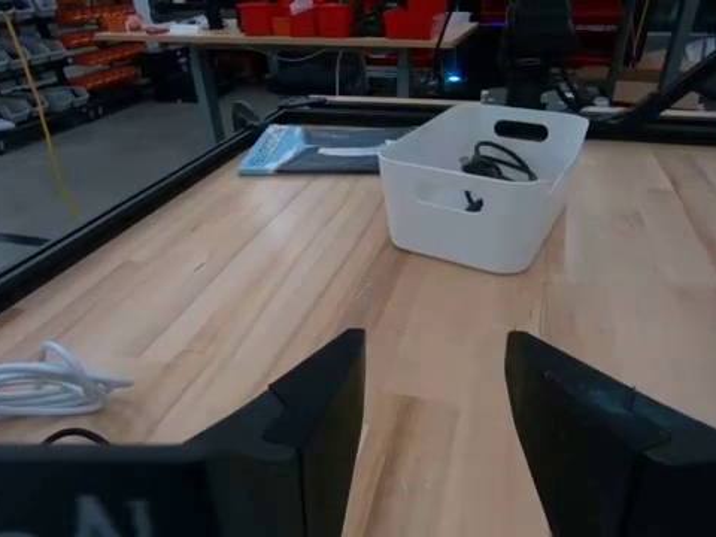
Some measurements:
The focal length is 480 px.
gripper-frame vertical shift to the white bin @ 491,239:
4.6 cm down
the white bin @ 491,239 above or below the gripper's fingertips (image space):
above
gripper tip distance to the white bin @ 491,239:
27.1 cm
